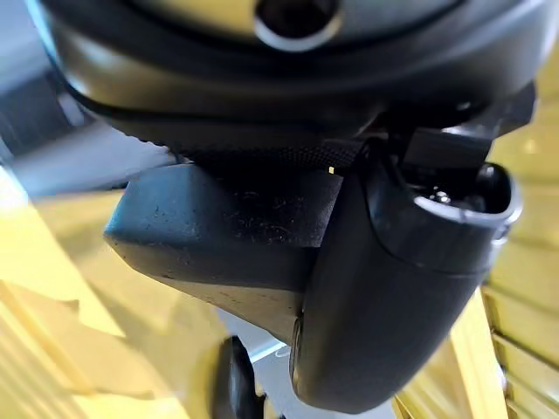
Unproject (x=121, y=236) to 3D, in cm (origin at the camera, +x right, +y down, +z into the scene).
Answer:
(-5.8, 0.5, 9.1)

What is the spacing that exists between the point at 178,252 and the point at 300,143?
52 mm

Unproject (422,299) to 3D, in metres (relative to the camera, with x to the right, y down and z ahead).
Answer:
(0.031, 0.019, 0.062)

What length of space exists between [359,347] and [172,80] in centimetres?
8.0

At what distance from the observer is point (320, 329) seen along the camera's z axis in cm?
8.1

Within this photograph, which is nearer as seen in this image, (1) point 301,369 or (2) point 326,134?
(2) point 326,134

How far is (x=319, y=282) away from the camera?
3.09 inches

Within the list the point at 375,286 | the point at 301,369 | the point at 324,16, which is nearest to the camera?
the point at 324,16

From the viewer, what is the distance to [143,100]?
0.178 ft

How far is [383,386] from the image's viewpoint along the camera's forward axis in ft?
0.269

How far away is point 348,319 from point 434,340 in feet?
0.072

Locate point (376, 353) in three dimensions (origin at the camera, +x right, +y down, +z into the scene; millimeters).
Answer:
(24, 38, 76)

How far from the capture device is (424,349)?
0.232ft

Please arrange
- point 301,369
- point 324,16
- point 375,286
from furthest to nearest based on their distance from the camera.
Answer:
1. point 301,369
2. point 375,286
3. point 324,16

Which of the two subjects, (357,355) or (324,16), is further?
(357,355)

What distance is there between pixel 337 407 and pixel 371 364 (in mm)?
31

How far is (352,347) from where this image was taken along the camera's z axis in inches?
3.05

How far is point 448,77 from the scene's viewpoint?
4.5 centimetres

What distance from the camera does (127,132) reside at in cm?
6.2

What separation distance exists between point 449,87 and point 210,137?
49mm

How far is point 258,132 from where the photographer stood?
5.8cm

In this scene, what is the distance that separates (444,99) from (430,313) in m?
0.048
